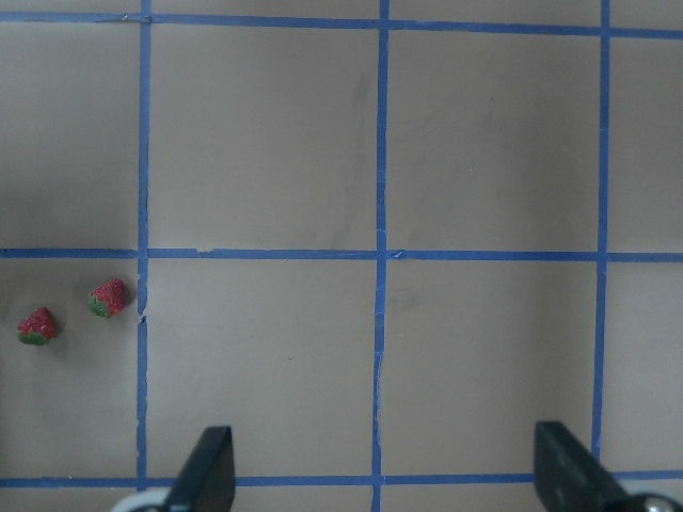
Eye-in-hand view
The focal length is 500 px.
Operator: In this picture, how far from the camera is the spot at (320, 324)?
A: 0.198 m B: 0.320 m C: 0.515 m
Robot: C
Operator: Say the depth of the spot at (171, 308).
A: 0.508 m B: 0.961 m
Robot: A
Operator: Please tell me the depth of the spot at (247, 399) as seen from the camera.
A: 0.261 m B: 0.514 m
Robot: B
